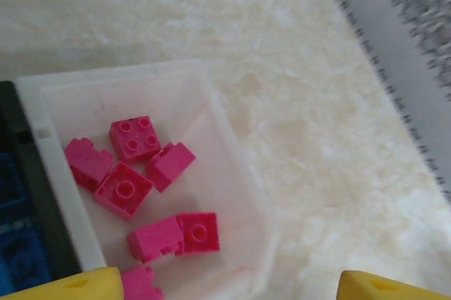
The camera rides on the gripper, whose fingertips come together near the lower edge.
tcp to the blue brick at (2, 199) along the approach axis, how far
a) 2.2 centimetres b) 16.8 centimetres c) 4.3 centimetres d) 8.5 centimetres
d
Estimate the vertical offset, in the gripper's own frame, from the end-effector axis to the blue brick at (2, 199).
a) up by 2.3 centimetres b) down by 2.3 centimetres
b
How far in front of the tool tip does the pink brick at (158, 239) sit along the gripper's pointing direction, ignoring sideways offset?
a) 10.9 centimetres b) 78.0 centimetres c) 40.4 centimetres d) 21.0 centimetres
a
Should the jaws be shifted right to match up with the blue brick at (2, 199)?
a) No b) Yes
a
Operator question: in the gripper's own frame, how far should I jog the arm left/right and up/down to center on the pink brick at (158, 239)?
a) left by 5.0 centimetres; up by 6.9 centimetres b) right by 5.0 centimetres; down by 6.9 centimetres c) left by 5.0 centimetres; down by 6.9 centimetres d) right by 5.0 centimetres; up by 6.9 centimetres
c
